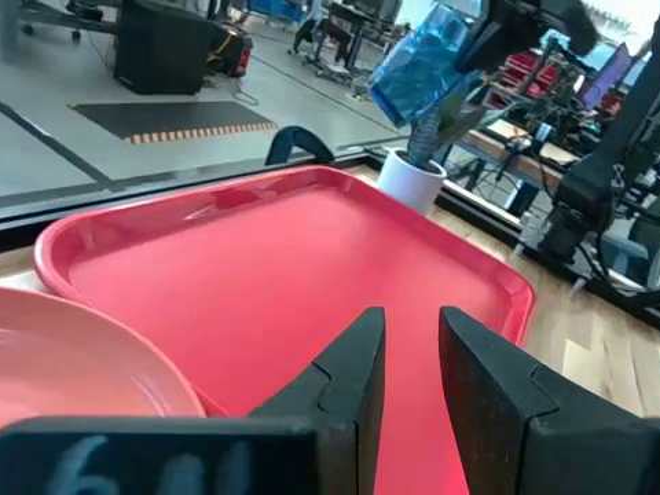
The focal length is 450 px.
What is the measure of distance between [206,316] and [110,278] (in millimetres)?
76

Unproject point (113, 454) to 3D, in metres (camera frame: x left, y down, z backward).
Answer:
(0.017, 0.017, -0.037)

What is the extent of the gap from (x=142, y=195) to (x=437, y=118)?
39.8 centimetres

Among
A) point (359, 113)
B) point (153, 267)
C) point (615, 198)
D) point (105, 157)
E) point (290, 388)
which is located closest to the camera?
point (290, 388)

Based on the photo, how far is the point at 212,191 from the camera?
1.567ft

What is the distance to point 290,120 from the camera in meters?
3.89

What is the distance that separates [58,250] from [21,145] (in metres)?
2.29

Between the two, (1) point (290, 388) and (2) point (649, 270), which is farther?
(2) point (649, 270)

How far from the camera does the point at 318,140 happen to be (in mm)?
684

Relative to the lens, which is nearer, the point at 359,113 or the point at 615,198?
the point at 615,198

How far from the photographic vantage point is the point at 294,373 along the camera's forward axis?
12.79 inches

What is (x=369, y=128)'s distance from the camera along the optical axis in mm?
4601

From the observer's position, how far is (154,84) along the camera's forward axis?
3386mm

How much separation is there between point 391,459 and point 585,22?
37.7 centimetres

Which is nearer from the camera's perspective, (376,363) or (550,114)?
(376,363)

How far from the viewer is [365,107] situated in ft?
16.89

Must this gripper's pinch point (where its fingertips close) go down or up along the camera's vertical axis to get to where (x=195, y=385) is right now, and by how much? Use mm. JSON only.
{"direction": "down", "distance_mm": 67}

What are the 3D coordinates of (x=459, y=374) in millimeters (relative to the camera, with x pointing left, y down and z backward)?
(-25, 25, -84)

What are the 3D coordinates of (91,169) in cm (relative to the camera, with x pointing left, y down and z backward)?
(111.9, -36.7, -222.0)

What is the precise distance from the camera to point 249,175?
0.55m

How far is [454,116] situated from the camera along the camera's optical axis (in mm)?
611

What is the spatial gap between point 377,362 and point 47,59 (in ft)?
13.08

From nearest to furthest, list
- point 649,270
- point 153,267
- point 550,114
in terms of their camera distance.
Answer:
point 153,267 < point 550,114 < point 649,270

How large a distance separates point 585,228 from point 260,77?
4708 millimetres

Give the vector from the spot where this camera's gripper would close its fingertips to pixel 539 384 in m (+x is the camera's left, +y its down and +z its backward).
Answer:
(-0.011, 0.001, 0.043)

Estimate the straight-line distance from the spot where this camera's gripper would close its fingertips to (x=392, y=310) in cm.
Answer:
33.6

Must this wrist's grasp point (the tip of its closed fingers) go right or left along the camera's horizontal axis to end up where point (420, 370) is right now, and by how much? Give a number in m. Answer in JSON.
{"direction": "right", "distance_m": 0.056}
